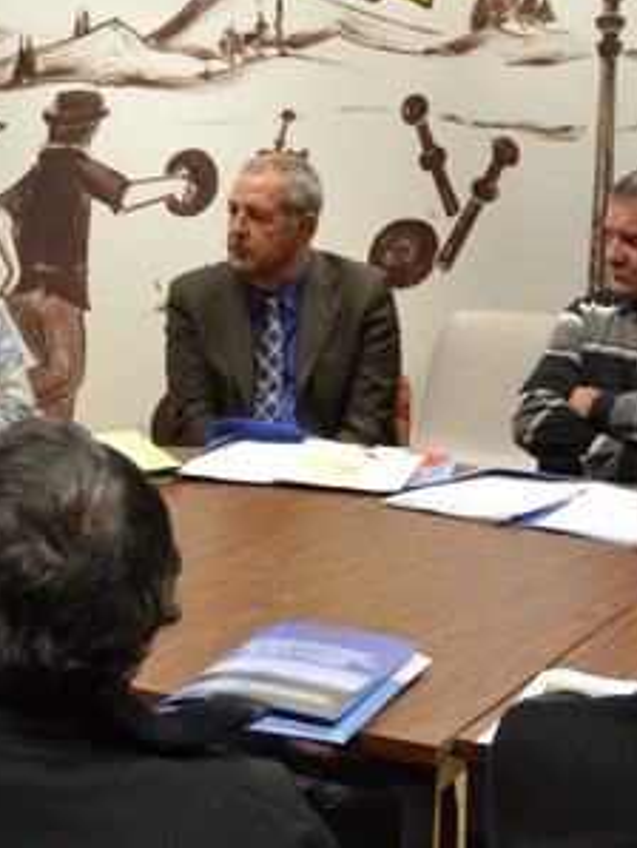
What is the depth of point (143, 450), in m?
3.197
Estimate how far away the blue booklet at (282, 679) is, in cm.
190.2
